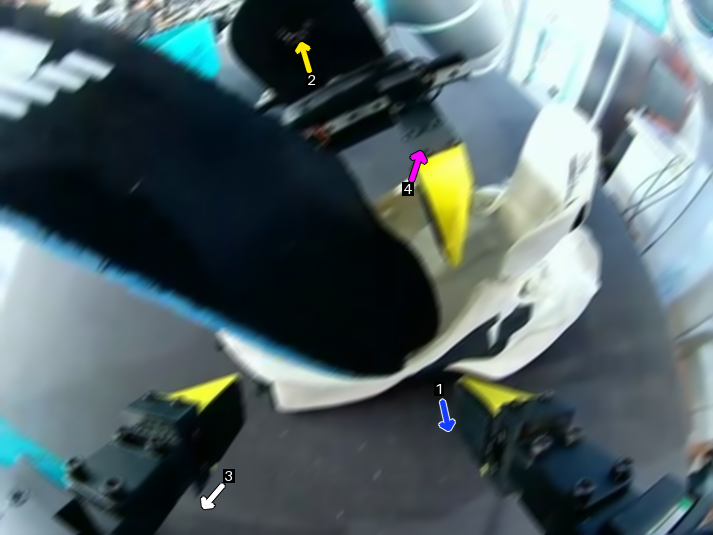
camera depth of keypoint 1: 17.8 centimetres
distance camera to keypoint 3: 14.1 centimetres
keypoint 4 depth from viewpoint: 11.5 centimetres
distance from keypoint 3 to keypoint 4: 25.9 centimetres
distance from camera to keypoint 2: 11.4 centimetres
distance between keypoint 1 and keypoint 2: 24.8 centimetres
